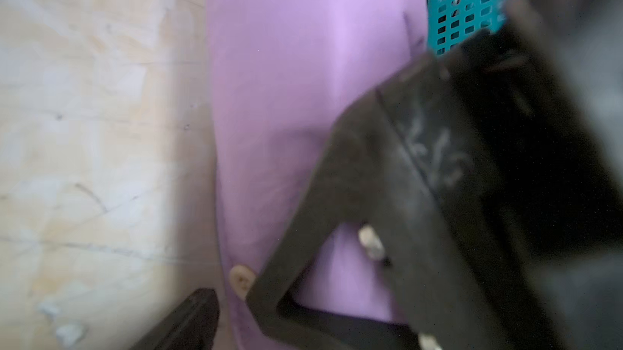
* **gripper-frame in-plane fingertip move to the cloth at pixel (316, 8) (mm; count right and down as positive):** -3, -92
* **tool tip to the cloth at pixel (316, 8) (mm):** 93
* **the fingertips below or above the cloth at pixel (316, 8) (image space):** below
